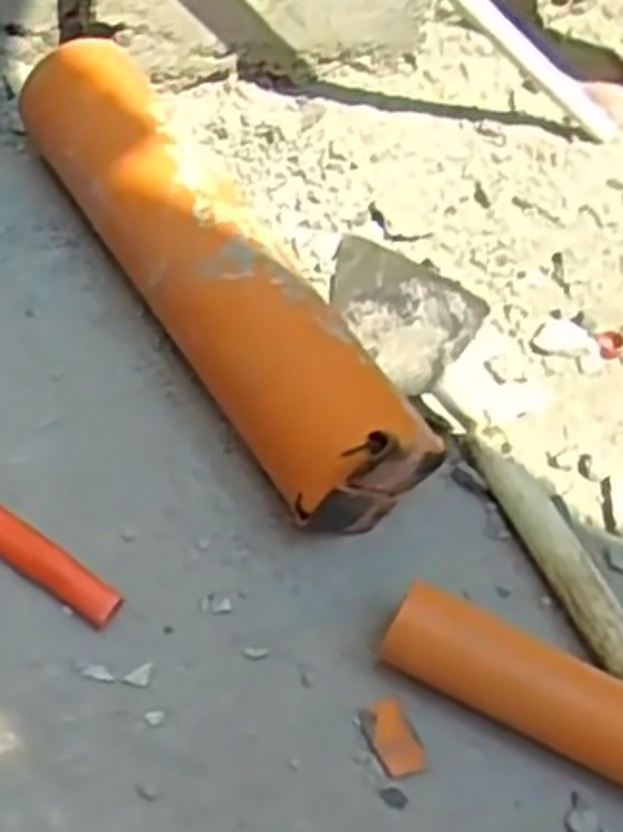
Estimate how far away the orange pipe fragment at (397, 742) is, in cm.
69.9
